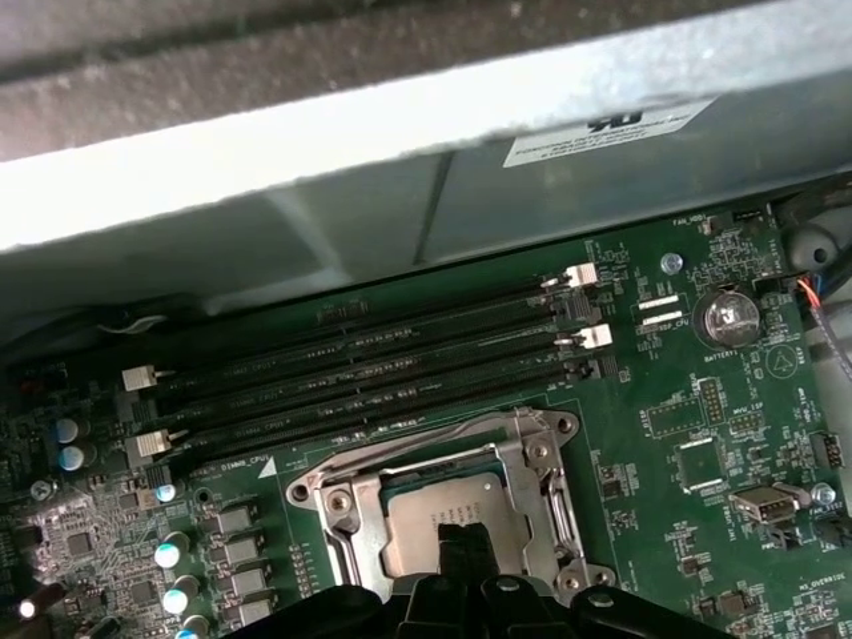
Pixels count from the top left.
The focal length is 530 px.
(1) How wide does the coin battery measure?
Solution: 2.1 cm
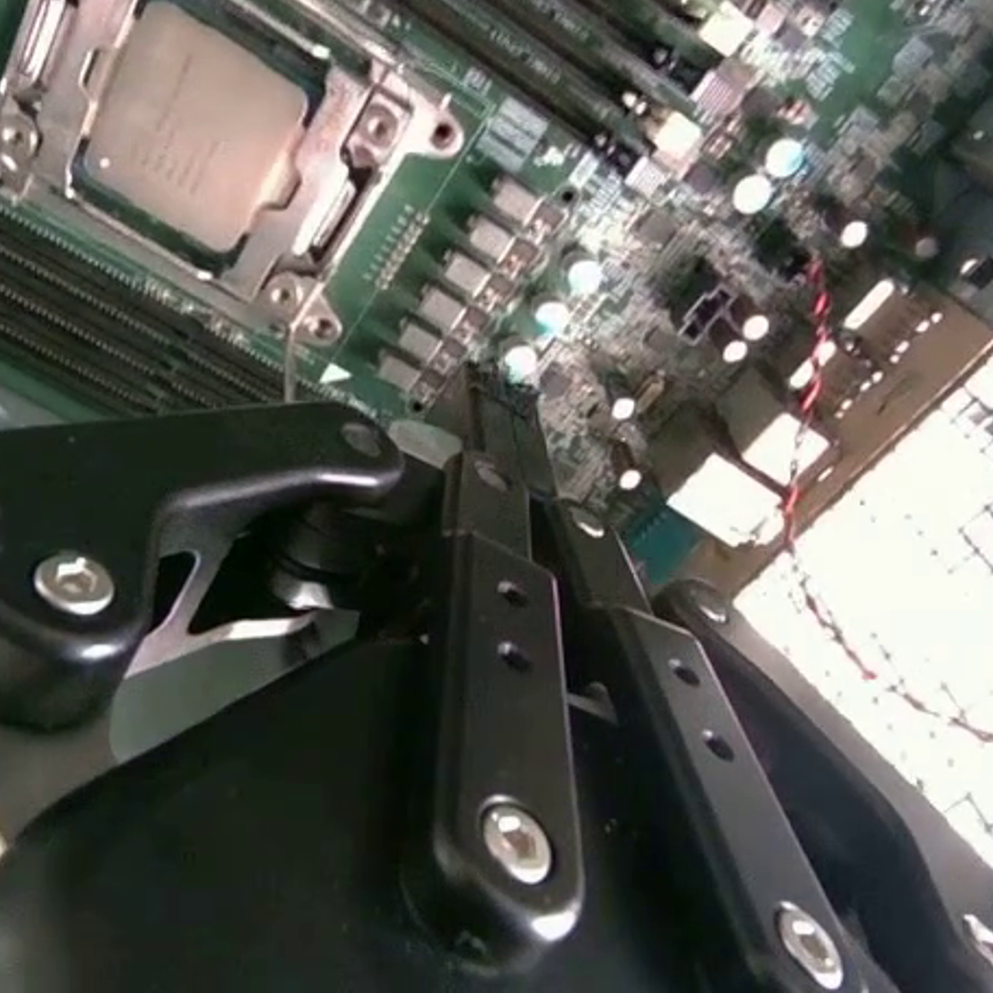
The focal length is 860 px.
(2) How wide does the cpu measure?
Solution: 4.2 cm
